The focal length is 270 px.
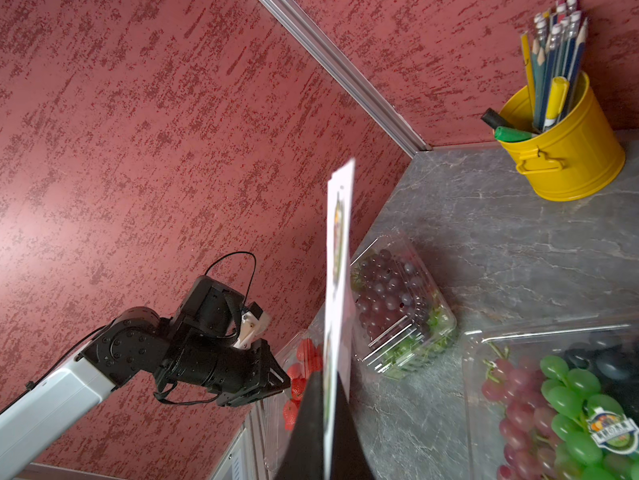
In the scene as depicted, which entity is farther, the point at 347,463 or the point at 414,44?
the point at 414,44

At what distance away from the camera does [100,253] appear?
1.720 feet

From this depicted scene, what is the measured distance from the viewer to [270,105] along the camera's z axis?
1.868ft

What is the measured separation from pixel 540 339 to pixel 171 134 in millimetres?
624

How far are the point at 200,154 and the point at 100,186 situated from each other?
0.187 metres

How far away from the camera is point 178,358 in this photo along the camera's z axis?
335 millimetres

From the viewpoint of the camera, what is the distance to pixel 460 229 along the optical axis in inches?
18.03

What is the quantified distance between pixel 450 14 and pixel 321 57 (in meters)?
0.284

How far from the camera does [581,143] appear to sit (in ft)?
0.950

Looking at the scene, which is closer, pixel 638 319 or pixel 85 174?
pixel 638 319

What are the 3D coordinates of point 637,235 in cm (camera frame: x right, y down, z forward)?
(32.6, -0.4, 27.7)

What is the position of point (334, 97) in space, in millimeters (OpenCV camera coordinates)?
(35, -302, 609)

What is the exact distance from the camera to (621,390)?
0.195 metres

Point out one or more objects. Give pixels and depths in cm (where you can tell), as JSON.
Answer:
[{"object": "label", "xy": [611, 428], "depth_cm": 17.6}, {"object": "white sticker sheet", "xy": [339, 232]}]

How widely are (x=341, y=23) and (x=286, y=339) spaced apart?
657 mm

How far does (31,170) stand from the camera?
46.4 cm

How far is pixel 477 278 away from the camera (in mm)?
394
